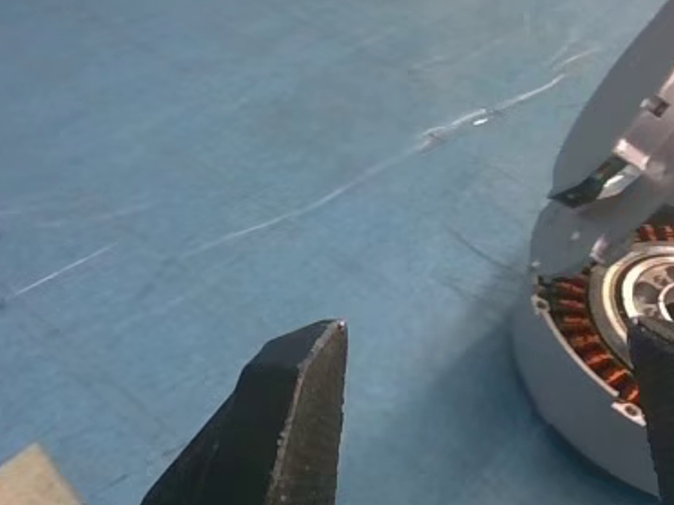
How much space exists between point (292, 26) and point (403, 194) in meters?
0.129

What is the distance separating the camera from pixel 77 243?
0.220m

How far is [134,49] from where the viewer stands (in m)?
0.307

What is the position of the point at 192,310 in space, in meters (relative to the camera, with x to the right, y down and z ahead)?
(-0.039, 0.016, 0.202)

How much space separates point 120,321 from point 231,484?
0.452 feet

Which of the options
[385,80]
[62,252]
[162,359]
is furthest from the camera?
[385,80]

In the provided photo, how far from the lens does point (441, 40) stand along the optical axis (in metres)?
0.334

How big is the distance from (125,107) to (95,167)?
1.49 inches

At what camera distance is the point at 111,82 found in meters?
0.288

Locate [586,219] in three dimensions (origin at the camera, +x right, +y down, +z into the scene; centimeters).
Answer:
(5.8, -0.8, 16.0)

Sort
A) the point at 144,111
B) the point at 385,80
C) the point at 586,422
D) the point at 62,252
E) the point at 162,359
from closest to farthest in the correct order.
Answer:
the point at 586,422, the point at 162,359, the point at 62,252, the point at 144,111, the point at 385,80

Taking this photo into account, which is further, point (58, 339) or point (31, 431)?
point (58, 339)

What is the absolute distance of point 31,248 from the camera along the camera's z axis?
0.218 meters

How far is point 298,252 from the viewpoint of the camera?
0.221 metres

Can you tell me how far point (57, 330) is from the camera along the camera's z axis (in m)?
0.195

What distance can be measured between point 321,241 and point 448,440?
79mm

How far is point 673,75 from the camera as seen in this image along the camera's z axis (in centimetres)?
13.2

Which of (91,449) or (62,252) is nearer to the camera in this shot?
(91,449)

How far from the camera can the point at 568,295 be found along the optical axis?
0.577 ft

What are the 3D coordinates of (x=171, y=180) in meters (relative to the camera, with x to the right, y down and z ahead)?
(-0.054, -0.024, 0.244)

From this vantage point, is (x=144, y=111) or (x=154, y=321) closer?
(x=154, y=321)

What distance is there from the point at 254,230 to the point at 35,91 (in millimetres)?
116

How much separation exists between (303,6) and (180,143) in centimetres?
12.8
